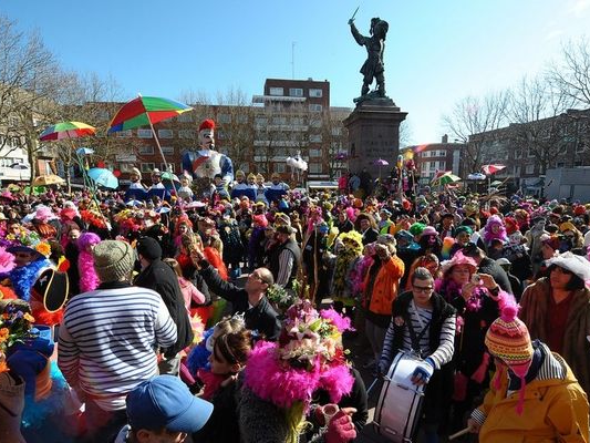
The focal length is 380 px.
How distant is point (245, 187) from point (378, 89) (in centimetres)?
1032

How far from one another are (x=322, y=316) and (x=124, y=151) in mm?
40989

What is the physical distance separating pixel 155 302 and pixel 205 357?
68 centimetres

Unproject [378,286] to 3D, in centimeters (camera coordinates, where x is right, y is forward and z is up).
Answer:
(102, 469, -79)

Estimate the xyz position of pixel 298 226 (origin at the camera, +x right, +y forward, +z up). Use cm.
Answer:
(7, 809, -10)

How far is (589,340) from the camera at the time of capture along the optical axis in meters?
2.77

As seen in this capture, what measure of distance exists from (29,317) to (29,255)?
187 centimetres

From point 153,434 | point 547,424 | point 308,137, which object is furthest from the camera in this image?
point 308,137

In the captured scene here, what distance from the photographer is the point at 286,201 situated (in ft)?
46.3

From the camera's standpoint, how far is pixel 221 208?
9600mm

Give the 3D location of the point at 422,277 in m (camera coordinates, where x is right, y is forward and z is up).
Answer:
(1.09, 3.27, -0.48)

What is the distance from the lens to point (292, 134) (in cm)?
5175

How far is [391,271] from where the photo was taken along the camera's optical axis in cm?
463

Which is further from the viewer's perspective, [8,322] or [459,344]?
[459,344]

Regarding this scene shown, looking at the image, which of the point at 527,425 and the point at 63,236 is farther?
the point at 63,236

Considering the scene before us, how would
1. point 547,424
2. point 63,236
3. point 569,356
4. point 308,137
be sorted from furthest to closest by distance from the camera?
point 308,137 > point 63,236 > point 569,356 > point 547,424

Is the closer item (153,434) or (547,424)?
(153,434)

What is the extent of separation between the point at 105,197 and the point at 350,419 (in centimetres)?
2011

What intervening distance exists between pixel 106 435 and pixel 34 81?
2723 centimetres

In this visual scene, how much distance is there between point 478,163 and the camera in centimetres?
4406

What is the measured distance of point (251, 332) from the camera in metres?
2.56

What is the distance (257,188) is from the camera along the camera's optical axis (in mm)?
16434

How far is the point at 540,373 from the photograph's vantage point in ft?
6.97
